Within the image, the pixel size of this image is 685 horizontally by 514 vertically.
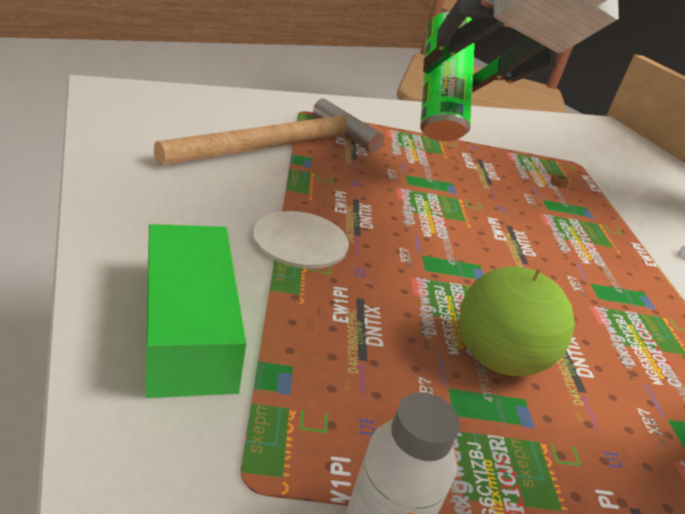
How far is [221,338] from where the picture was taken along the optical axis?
368 mm

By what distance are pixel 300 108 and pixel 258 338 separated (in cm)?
47.4

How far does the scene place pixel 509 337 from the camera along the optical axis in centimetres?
41.6

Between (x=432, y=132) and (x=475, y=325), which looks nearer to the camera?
(x=475, y=325)

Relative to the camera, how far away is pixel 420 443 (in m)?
0.27

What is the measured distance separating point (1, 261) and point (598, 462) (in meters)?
1.35

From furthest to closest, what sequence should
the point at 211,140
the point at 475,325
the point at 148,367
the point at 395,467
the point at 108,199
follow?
the point at 211,140 → the point at 108,199 → the point at 475,325 → the point at 148,367 → the point at 395,467

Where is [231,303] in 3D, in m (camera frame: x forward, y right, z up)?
(0.397, -0.073, -0.031)

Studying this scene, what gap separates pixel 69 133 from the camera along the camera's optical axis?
2.113ft

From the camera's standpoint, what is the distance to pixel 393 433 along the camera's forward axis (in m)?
0.28

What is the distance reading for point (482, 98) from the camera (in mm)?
1531

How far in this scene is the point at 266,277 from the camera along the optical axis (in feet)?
1.65

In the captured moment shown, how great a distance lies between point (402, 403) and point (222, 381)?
0.472 ft

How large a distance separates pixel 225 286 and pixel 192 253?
0.04 meters

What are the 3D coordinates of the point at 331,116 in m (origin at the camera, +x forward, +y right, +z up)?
(0.777, -0.014, 0.181)

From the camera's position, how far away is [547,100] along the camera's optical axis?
1.64 metres

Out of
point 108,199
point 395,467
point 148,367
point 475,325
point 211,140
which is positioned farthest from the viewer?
point 211,140

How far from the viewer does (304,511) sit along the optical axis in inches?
13.23

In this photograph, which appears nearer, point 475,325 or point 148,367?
point 148,367

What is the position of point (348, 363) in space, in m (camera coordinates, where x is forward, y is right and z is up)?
(0.436, 0.005, -0.077)

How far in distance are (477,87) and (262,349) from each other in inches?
15.59

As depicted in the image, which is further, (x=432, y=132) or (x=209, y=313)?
(x=432, y=132)

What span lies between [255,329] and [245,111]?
0.42 m
